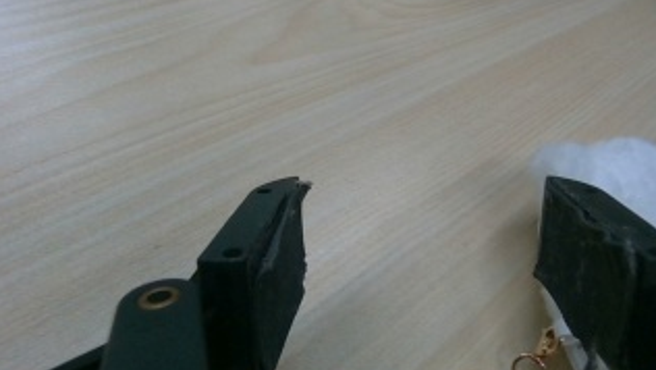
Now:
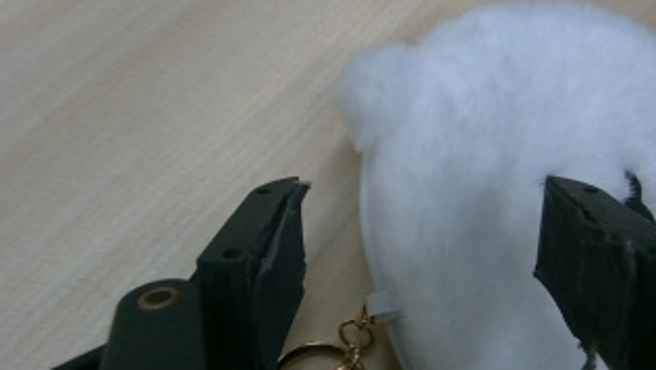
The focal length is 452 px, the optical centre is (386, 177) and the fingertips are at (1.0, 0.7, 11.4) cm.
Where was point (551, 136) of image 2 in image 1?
out of view
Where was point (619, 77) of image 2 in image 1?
out of view
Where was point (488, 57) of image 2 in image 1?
[638, 165]
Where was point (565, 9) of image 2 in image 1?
out of view
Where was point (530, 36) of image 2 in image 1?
out of view
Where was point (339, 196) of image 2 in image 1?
[507, 260]
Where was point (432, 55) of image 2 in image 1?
[599, 155]
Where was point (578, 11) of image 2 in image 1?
out of view
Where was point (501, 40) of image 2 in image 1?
[644, 157]
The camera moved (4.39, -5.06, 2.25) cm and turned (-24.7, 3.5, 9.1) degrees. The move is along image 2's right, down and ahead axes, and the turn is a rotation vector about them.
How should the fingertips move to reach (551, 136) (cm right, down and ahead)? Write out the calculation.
Same point in image 1: out of view, so can't triangulate
Depth ≈ 12.7 cm
Right of the camera = (x - centre x) · depth / focal length = (551 - 386) · 12.7 / 452 = 4.6 cm
Down from the camera = (y - centre y) · depth / focal length = (136 - 177) · 12.7 / 452 = -1.2 cm
Offset = (right, down, depth) - fingertips = (4.6, -1.2, 12.7) - (1.0, 0.7, 11.4) = (3.6, -1.9, 1.3) cm
Would closing now pinch that exact spot? no
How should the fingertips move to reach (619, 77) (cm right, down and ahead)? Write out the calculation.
Same point in image 1: out of view, so can't triangulate
Depth ≈ 13.5 cm
Right of the camera = (x - centre x) · depth / focal length = (619 - 386) · 13.5 / 452 = 7.0 cm
Down from the camera = (y - centre y) · depth / focal length = (77 - 177) · 13.5 / 452 = -3.0 cm
Offset = (right, down, depth) - fingertips = (7.0, -3.0, 13.5) - (1.0, 0.7, 11.4) = (6.0, -3.7, 2.1) cm
Would closing now pinch that exact spot? no
